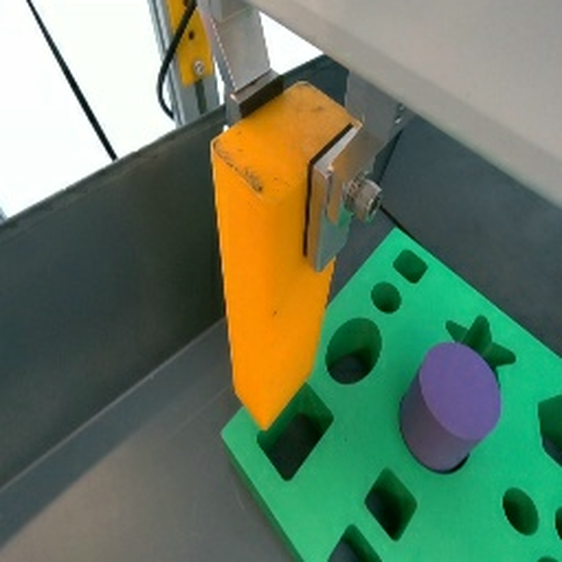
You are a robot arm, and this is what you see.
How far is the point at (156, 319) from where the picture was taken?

Around 13 in.

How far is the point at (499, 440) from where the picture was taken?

Around 10 in.

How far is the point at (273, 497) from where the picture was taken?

Around 9 in.

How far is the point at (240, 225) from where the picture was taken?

Around 5 in.

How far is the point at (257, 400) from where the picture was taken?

Around 8 in.

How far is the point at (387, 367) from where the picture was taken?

Around 11 in.

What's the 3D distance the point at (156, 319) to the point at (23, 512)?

Around 6 in.

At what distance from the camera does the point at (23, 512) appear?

Around 11 in.

